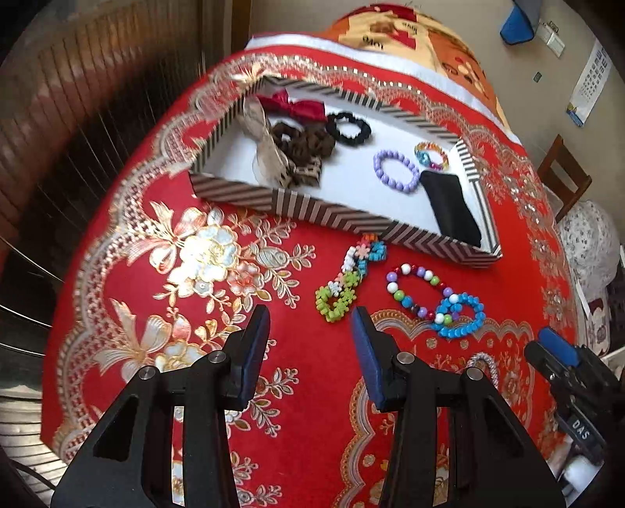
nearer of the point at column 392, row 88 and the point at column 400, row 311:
the point at column 400, row 311
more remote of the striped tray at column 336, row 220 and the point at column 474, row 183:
the point at column 474, row 183
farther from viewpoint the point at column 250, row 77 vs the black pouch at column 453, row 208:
the point at column 250, row 77
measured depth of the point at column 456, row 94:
0.365 meters
